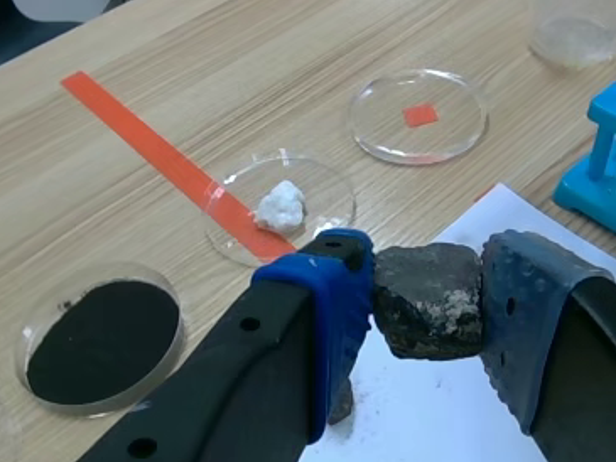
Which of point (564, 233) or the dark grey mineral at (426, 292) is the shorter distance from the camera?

The dark grey mineral at (426, 292).

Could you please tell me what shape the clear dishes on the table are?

The clear dishes are round.

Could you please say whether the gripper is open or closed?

Closed around a dark lump.

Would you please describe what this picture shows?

A gripper with blue-covered fingertips holds a dark, rock-like lump above a wooden-looking table with a sheet of white paper, orange-red tape and round dishes, one holding a white lump and another a black substance.

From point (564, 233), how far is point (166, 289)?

~22.5 cm.

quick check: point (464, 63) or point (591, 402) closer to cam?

Point (591, 402).

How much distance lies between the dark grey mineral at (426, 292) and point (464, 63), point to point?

~38.2 cm.

